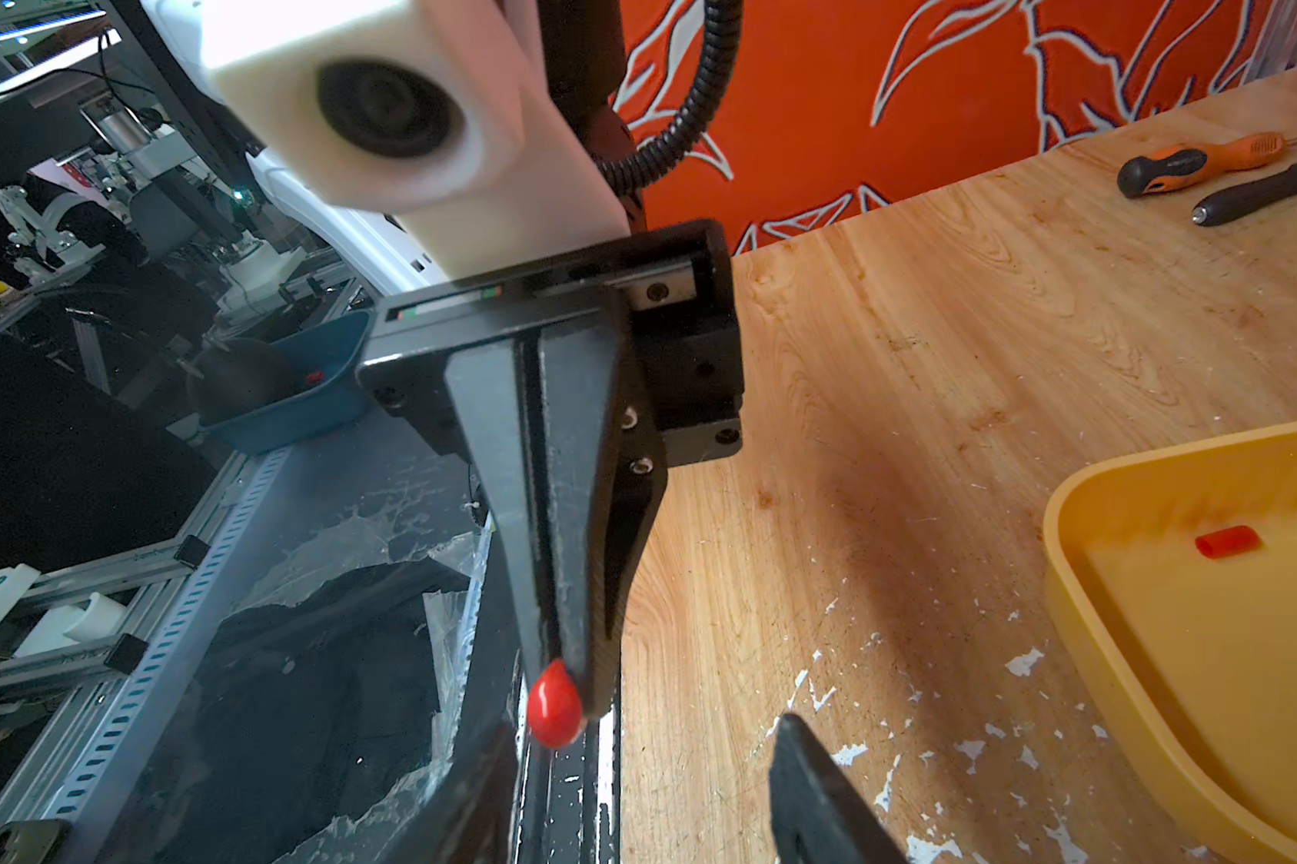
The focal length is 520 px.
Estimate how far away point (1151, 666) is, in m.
0.258
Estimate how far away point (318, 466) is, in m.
0.632
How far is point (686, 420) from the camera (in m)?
0.160
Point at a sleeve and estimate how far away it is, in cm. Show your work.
Position in the image: (554, 713)
Edge pixels: (527, 720), (579, 694)
Span in pixels = √((579 - 527)² + (720 - 694)²) = 58 px
Real span ≈ 1.0 cm
Distance from the camera = focal length · real span / span in pixels = 520 · 1.0 / 58 = 9.0 cm
